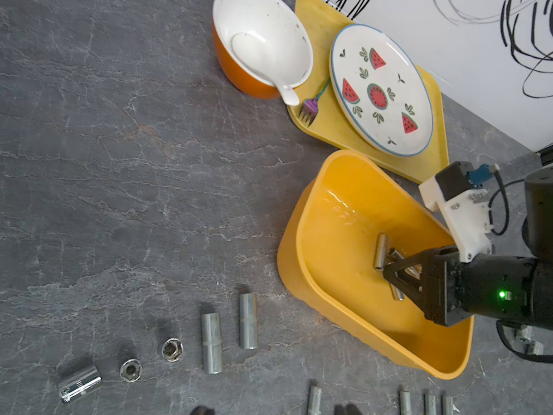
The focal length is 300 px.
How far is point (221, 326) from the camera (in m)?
0.285
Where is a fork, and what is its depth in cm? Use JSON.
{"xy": [308, 112], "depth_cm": 39.2}
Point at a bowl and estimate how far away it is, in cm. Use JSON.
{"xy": [247, 8], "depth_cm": 33.9}
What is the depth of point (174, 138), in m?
0.308
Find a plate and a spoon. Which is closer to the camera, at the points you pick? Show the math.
Plate: at (380, 90), depth ≈ 47.2 cm
Spoon: at (250, 48), depth ≈ 36.2 cm
Comparison: 36.2 < 47.2
Closer to the camera: spoon
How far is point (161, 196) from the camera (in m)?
0.288
